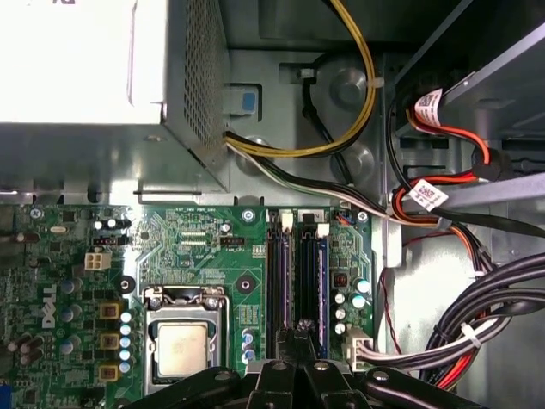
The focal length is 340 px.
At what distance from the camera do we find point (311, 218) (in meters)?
0.208

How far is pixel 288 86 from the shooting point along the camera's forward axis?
234 millimetres

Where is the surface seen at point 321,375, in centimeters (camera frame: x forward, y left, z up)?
(10.5, -1.5, -5.3)

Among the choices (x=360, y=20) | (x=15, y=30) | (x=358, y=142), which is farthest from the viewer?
(x=358, y=142)

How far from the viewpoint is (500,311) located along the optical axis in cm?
15.9

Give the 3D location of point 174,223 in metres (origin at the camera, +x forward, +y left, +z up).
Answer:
(0.215, 0.062, -0.012)

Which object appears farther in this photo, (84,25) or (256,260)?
(256,260)

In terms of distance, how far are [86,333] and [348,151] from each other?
0.671 ft

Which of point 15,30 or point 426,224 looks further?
point 426,224

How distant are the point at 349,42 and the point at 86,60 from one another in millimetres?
188

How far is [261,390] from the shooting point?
9.1cm

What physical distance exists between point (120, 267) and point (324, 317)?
12.9 centimetres

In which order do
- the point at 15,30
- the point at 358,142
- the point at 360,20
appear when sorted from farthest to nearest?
the point at 358,142 > the point at 360,20 > the point at 15,30

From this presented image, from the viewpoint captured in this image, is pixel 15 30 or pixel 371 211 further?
pixel 371 211

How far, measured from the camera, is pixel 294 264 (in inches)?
8.18

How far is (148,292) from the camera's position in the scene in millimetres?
206

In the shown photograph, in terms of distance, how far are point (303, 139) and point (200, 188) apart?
7.8 centimetres

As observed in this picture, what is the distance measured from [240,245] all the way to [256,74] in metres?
0.117

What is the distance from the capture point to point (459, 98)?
0.159m

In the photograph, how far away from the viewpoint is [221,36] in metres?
0.181

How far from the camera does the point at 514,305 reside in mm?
157

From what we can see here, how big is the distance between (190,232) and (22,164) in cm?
10.3

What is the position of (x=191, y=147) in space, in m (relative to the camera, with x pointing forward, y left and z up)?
(0.107, 0.026, 0.018)
